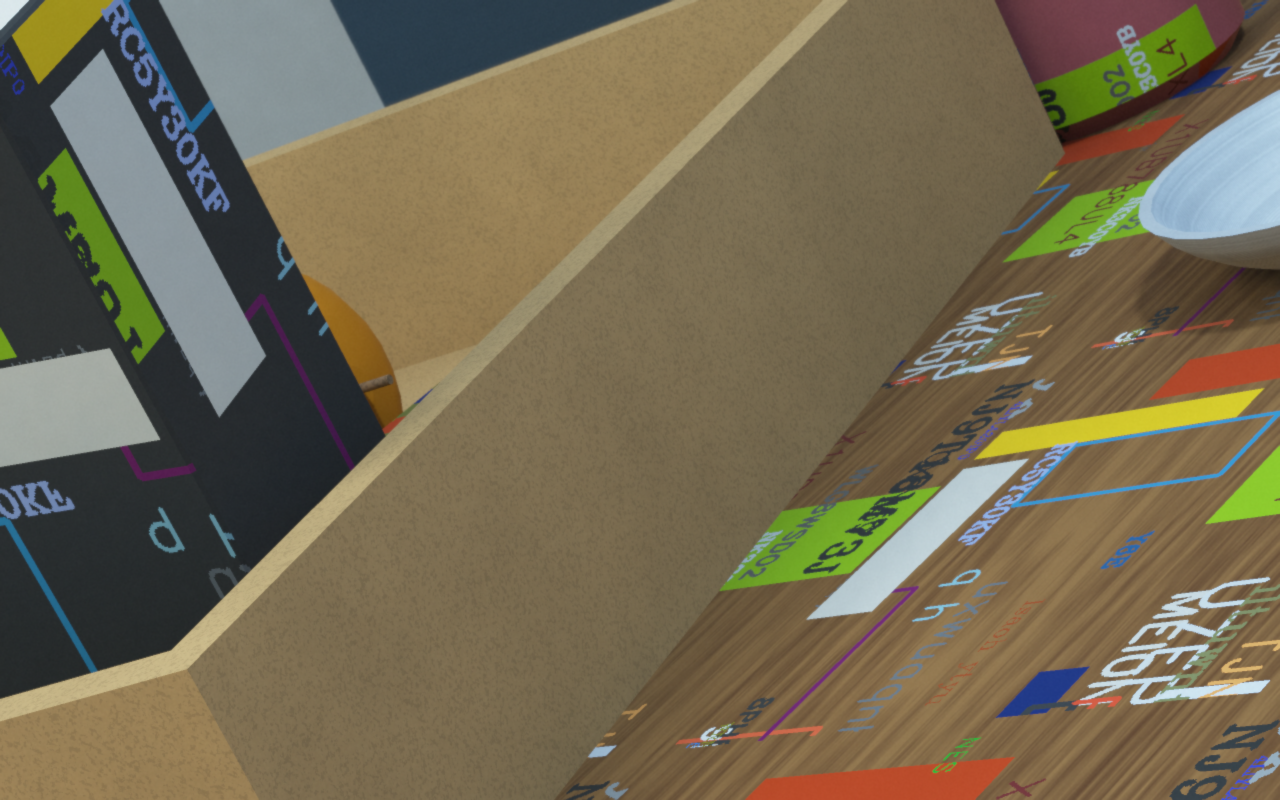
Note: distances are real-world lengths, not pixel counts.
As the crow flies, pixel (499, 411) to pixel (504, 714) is 6.4 cm.
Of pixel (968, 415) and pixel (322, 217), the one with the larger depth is pixel (322, 217).
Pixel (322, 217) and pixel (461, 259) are 4.5 cm apart.
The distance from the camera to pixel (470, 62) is 438.3 cm.
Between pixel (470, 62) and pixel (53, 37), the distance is 368.2 cm.
